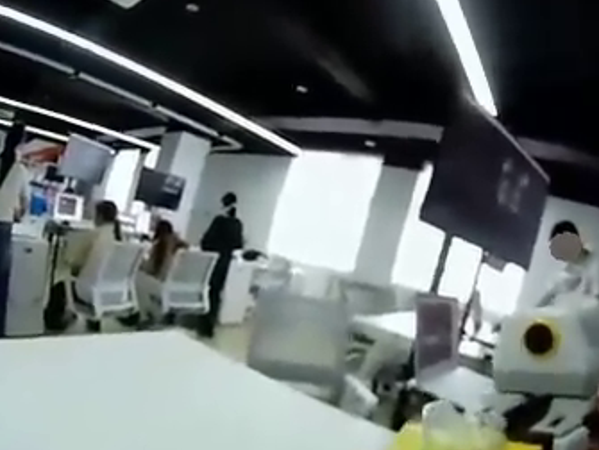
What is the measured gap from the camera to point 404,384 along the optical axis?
94.0 centimetres

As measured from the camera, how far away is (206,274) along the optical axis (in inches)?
124.26

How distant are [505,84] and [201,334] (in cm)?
352.6

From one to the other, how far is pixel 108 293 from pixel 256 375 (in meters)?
1.969

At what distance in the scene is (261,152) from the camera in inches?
245.85

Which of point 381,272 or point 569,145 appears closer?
point 569,145

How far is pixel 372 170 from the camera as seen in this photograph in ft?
16.967

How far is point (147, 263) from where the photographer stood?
3.215 metres

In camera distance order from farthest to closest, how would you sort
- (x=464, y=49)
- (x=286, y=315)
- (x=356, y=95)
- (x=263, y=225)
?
(x=263, y=225) > (x=356, y=95) > (x=464, y=49) > (x=286, y=315)

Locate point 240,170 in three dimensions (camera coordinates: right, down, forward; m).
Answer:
(-1.035, -0.924, 6.379)

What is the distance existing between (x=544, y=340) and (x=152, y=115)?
648.6 cm

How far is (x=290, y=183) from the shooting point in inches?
229.97

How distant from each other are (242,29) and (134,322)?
2645mm

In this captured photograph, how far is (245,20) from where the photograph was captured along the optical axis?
2.965 m

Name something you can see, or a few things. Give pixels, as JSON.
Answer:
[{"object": "bag", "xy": [460, 436]}]

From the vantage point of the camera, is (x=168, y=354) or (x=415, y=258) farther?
(x=415, y=258)

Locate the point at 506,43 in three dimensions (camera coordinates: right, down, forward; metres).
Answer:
(1.336, -1.378, 2.205)

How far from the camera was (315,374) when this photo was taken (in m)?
1.550
